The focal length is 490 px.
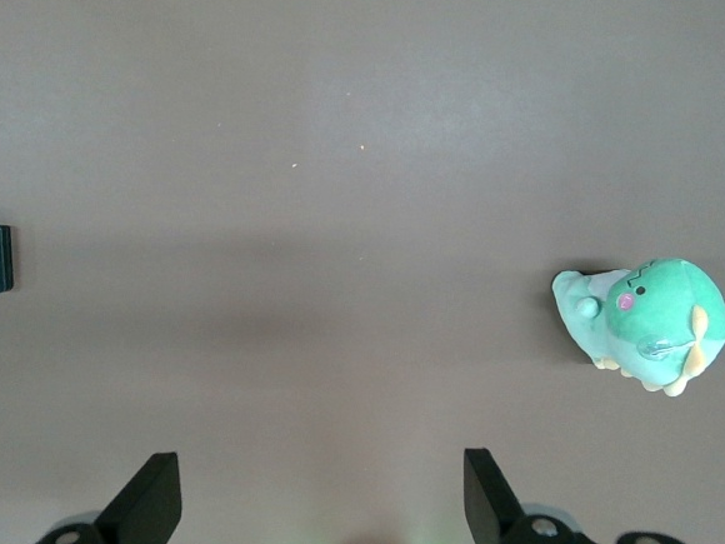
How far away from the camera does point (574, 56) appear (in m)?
0.556

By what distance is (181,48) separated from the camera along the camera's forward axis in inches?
21.54

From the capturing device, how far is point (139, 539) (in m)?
0.119

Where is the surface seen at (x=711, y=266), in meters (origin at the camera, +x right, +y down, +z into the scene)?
(0.439, -0.006, 0.609)

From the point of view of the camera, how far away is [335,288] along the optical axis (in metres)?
0.608

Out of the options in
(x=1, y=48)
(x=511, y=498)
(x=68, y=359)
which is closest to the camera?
(x=511, y=498)

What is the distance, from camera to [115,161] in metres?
0.571

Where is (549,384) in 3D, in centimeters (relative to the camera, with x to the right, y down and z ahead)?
(24.7, 14.9, 63.9)

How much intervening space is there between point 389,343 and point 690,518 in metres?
0.511

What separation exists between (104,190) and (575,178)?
1.861 ft

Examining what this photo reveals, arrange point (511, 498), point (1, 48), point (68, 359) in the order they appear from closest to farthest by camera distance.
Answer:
point (511, 498)
point (1, 48)
point (68, 359)

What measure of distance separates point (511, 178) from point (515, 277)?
0.400 ft

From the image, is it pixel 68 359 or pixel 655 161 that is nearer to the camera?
pixel 655 161

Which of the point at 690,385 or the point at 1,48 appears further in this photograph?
the point at 690,385

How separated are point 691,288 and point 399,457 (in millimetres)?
408

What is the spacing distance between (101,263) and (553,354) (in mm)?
587

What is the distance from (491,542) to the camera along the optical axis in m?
0.117

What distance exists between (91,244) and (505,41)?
21.53 inches

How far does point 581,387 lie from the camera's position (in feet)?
2.102

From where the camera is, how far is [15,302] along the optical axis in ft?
1.980

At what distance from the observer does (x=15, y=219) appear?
22.93 inches

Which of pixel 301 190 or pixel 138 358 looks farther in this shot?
pixel 138 358

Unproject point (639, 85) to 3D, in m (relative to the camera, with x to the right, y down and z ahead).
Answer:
(0.319, -0.215, 0.564)
